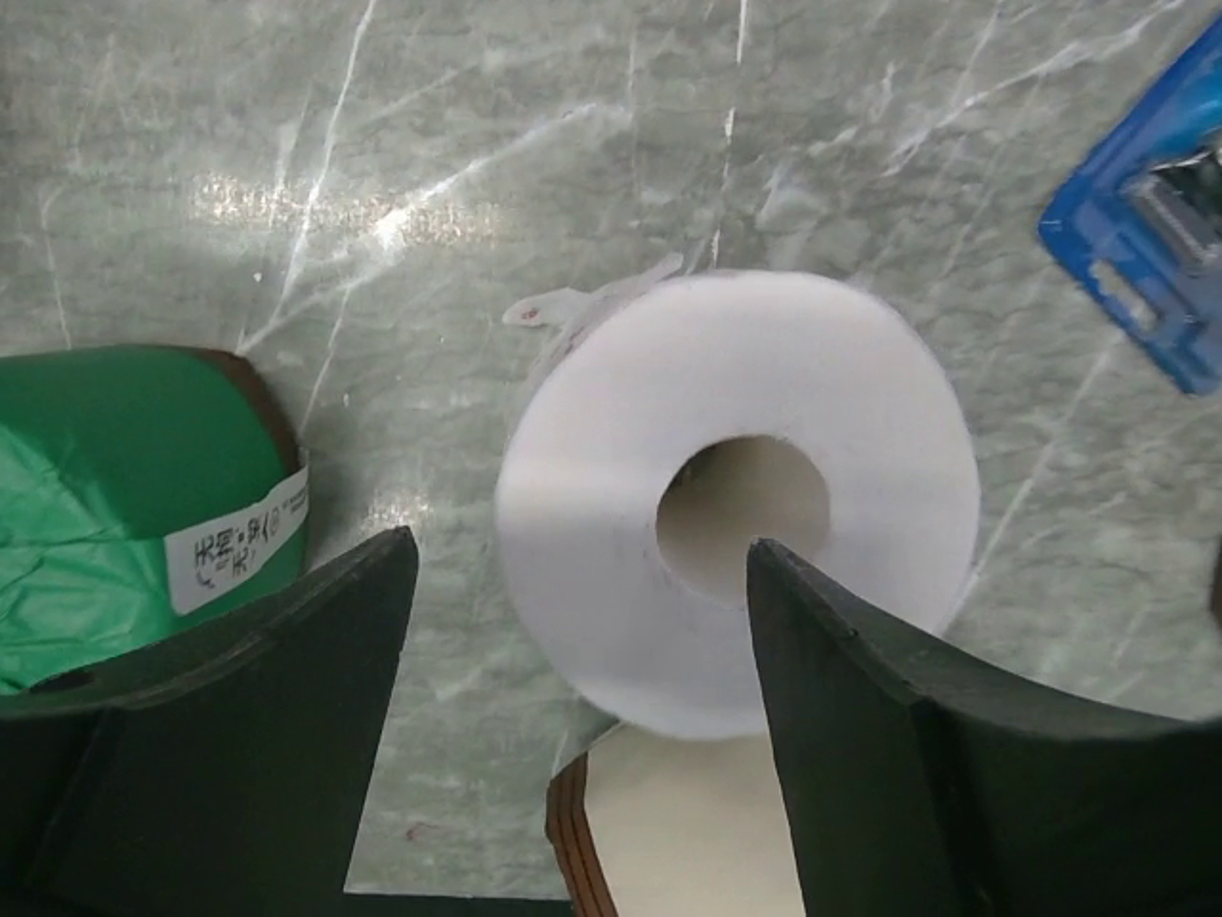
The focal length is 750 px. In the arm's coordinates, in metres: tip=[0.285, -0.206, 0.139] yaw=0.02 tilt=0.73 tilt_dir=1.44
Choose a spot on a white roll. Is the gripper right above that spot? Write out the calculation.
White roll: pixel (718, 411)
Going straight down, the gripper lands at: (574, 537)
Gap right in the picture ≈ 0.031 m
Gap up in the picture ≈ 0.026 m
Picture right, in the arm's axes = (cos(yaw), sin(yaw)) = (cos(0.02), sin(0.02)) = (1.000, 0.020)
Picture up, in the arm's axes = (-sin(yaw), cos(yaw)) = (-0.020, 1.000)
Move = gap right * picture right + gap up * picture up = 0.031 * (1.000, 0.020) + 0.026 * (-0.020, 1.000) = (0.030, 0.027) m
Target = tip + move = (0.285, -0.206) + (0.030, 0.027) = (0.315, -0.179) m
Distance to move = sqrt(0.030^2 + 0.027^2) = 0.040 m
Lined up (within 0.02 m)? 0.040 >= 0.02, so no
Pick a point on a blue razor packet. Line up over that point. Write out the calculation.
Blue razor packet: pixel (1131, 224)
Going straight down, the gripper lands at: (574, 537)
Gap right in the picture ≈ 0.210 m
Gap up in the picture ≈ 0.084 m
Picture right, in the arm's axes = (cos(yaw), sin(yaw)) = (cos(0.02), sin(0.02)) = (1.000, 0.020)
Picture up, in the arm's axes = (-sin(yaw), cos(yaw)) = (-0.020, 1.000)
Move = gap right * picture right + gap up * picture up = 0.210 * (1.000, 0.020) + 0.084 * (-0.020, 1.000) = (0.208, 0.088) m
Target = tip + move = (0.285, -0.206) + (0.208, 0.088) = (0.493, -0.118) m
Distance to move = sqrt(0.208^2 + 0.088^2) = 0.226 m
Already lined up (within 0.02 m)? 0.226 >= 0.02, so no
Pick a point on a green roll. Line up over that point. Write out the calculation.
Green roll: pixel (155, 497)
Going straight down, the gripper lands at: (574, 537)
Gap right in the picture ≈ -0.095 m
Gap up in the picture ≈ 0.005 m
Picture right, in the arm's axes = (cos(yaw), sin(yaw)) = (cos(0.02), sin(0.02)) = (1.000, 0.020)
Picture up, in the arm's axes = (-sin(yaw), cos(yaw)) = (-0.020, 1.000)
Move = gap right * picture right + gap up * picture up = -0.095 * (1.000, 0.020) + 0.005 * (-0.020, 1.000) = (-0.095, 0.003) m
Target = tip + move = (0.285, -0.206) + (-0.095, 0.003) = (0.190, -0.203) m
Distance to move = sqrt((-0.095)^2 + 0.003^2) = 0.095 m
Already lined up (within 0.02 m)? 0.095 >= 0.02, so no
